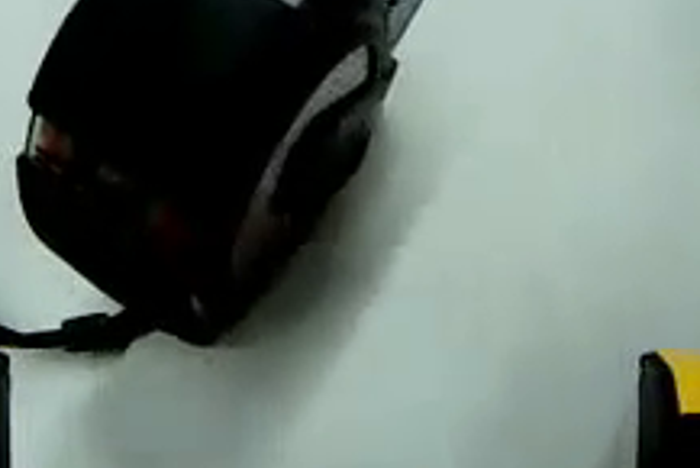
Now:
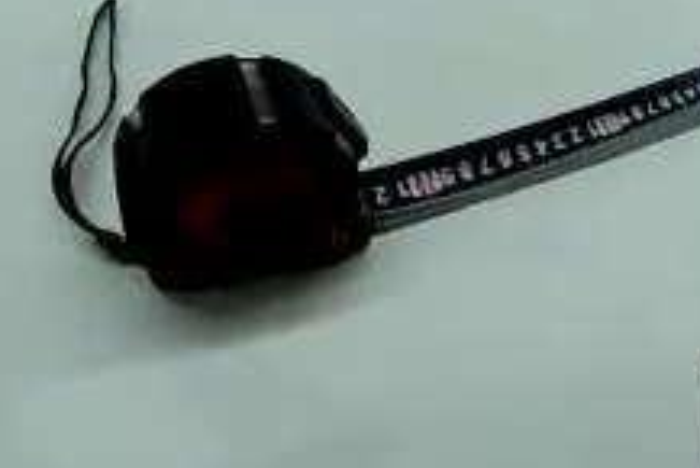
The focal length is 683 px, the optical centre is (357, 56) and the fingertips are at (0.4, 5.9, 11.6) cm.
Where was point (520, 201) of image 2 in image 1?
out of view
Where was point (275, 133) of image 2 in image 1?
[320, 7]
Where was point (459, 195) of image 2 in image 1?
out of view
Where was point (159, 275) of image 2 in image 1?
[204, 323]
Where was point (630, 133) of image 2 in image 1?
out of view
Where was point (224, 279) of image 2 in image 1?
[271, 274]
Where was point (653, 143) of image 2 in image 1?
out of view
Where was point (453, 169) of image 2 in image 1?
out of view
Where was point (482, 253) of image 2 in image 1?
[493, 31]
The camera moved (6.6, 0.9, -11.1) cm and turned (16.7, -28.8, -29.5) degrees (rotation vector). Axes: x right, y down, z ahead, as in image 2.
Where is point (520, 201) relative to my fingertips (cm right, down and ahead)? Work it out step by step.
In image 1: out of view, so can't triangulate
Estimated depth ≈ 29.1 cm
Right of the camera ≈ 7.2 cm
Down from the camera ≈ 6.4 cm
From the fingertips = (right, down, depth) − fingertips = (7.2, 6.4, 29.1) − (0.4, 5.9, 11.6) = (6.8, 0.5, 17.5) cm
Between the fingers? no
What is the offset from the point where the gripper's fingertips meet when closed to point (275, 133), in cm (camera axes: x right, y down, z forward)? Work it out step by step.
In image 1: (320, 7)
Lens distortion: small
Corrected for the turn = (320, 7) rotated by (-16.7, 28.8, 29.5) degrees = (652, 293)
Disparity in x = 652 − 275 = 377 px
Pixels from centre = 652 − 357 = 295 px
Depth = (focal length × move right − pixels from centre × move ahead) / disparity = (683 × 6.6 − 295 × (-11.1)) / 377 = (4507.8 − (-3274.5)) / 377 = 7782.3 / 377 = 20.6 cm
Right of the camera = (x − centre x) × depth / focal length = (275 − 357) × 20.6 / 683 = -2.5 cm
Down from the camera = (y − centre y) × depth / focal length = (133 − 56) × 20.6 / 683 = 2.3 cm
From the fingertips = (right, down, depth) − fingertips = (-2.5, 2.3, 20.6) − (0.4, 5.9, 11.6) = (-2.9, -3.6, 9.0) cm
Between the fingers? no
